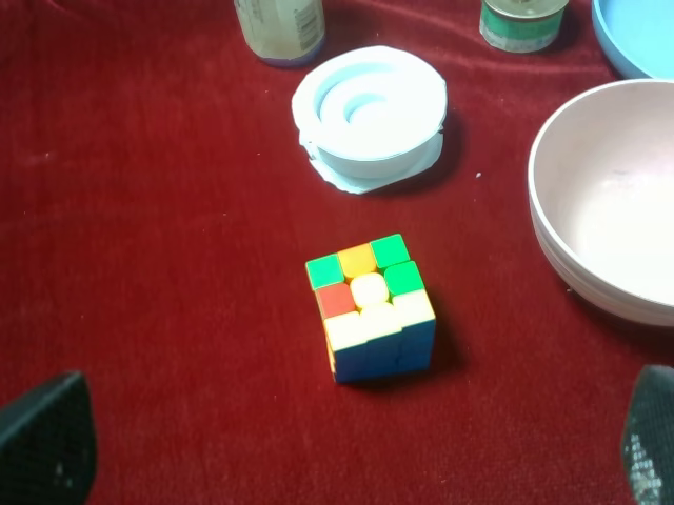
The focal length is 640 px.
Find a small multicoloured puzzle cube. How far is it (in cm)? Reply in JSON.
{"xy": [375, 309], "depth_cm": 32.2}
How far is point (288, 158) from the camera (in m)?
0.449
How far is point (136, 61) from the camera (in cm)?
51.3
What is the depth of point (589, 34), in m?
0.487
